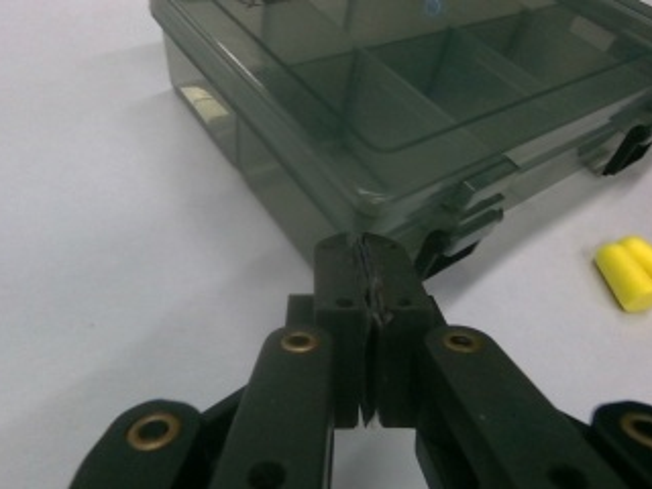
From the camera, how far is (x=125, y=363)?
11.6 centimetres

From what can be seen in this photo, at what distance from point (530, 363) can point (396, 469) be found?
2.15 inches

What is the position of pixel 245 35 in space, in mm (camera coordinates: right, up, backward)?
(-26, 67, -141)

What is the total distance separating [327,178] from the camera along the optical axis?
110 mm

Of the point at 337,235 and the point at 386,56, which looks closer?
the point at 337,235

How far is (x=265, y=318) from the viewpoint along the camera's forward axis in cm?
13.1

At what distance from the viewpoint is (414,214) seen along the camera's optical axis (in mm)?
116

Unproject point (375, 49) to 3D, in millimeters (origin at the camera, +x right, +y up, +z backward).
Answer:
(18, 69, -157)

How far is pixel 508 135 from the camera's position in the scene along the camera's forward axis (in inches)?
5.09

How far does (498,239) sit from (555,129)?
0.04 metres

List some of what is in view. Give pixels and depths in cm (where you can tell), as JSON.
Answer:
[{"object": "earplugs", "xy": [642, 272], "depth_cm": 15.2}, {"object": "box", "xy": [430, 100]}]

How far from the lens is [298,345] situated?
73mm

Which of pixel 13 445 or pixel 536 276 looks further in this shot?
pixel 536 276

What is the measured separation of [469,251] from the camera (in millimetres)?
155

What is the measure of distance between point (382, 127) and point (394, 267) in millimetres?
53

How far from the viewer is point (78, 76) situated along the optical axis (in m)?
0.19

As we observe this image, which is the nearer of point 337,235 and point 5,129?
point 337,235

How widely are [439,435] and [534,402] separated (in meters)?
0.02
